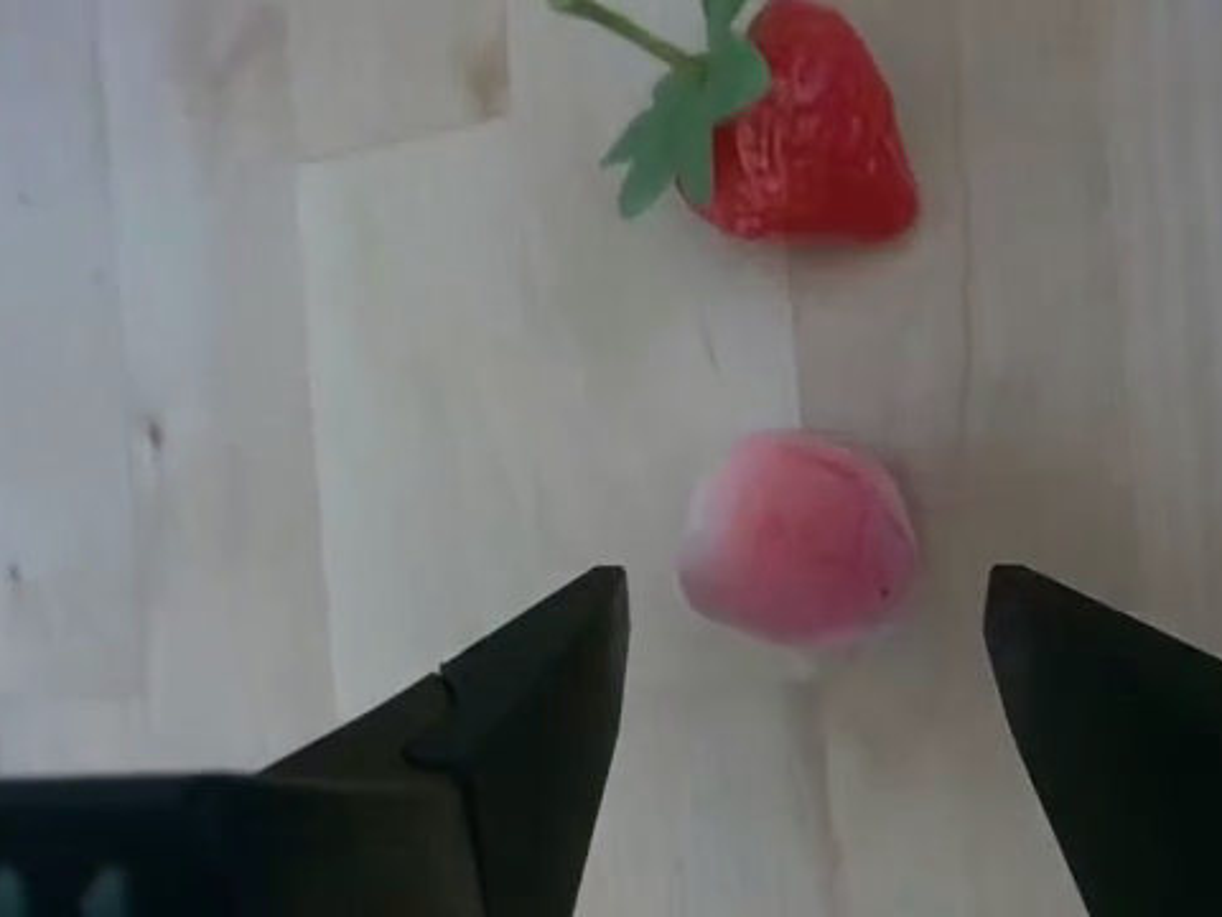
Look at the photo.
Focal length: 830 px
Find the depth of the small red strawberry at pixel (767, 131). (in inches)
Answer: 4 inches
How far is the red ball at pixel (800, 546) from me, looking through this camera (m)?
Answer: 0.11 meters
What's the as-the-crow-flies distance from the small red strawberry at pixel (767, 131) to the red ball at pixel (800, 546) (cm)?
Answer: 5 centimeters
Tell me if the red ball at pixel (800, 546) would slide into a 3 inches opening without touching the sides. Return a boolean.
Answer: true
